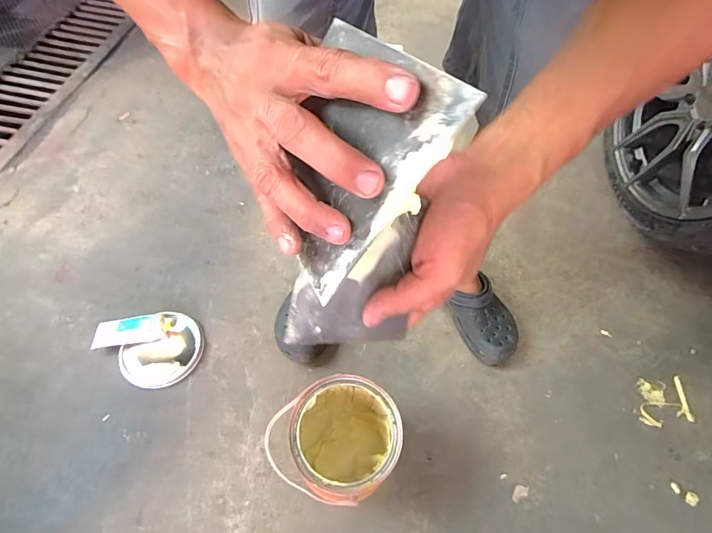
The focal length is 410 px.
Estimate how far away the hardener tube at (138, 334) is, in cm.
79.0
